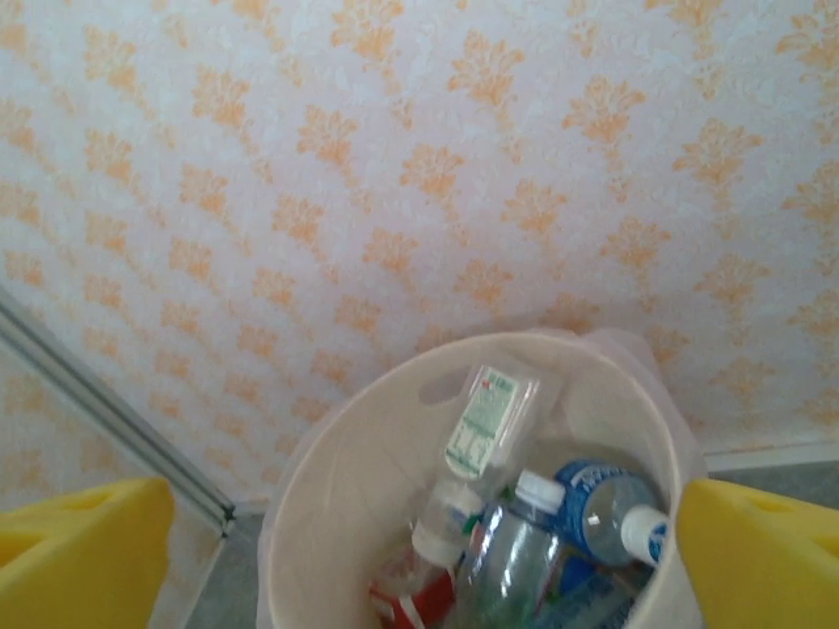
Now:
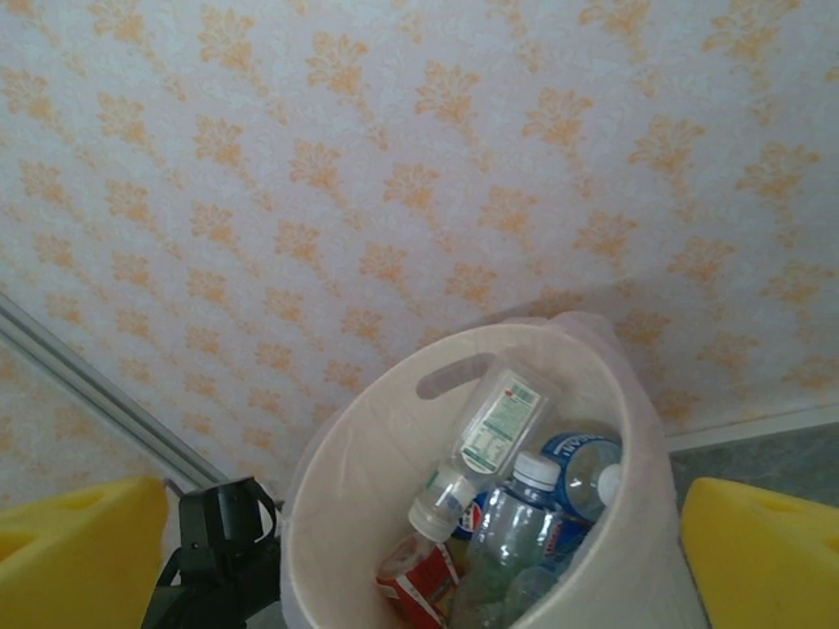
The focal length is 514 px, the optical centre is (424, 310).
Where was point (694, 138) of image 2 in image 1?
[747, 148]
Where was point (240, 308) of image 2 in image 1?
[225, 286]
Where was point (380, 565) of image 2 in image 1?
[365, 585]
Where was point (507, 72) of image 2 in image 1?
[557, 54]
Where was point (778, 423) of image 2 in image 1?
[783, 456]
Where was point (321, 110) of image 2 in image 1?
[342, 75]
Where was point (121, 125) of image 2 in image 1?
[108, 67]
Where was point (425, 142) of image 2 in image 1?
[454, 122]
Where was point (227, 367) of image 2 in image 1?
[204, 348]
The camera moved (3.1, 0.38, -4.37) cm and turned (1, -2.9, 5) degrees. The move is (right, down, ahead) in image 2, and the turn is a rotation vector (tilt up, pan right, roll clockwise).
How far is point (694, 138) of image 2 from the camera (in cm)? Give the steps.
Match in image 1: (747, 148)
Lens distortion: small
Corrected for the turn = (747, 148) rotated by (-1, 2.9, -5) degrees = (767, 123)
Disparity in x = 767 - 694 = 73 px
Pixels from centre = 767 - 424 = 343 px
Depth = (focal length × move right - pixels from centre × move ahead) / disparity = (514 × 3.1 - 343 × (-4.37)) / 73 = (1593.4 - (-1498.91)) / 73 = 3092.31 / 73 = 42.4 cm
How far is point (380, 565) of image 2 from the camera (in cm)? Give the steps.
Match in image 1: (365, 585)
Lens distortion: small
Corrected for the turn = (365, 585) rotated by (-1, 2.9, -5) degrees = (415, 599)
Disparity in x = 415 - 380 = 35 px
Pixels from centre = 415 - 424 = -9 px
Depth = (focal length × move right - pixels from centre × move ahead) / disparity = (514 × 3.1 - (-9) × (-4.37)) / 35 = (1593.4 - 39.33) / 35 = 1554.07 / 35 = 44.4 cm
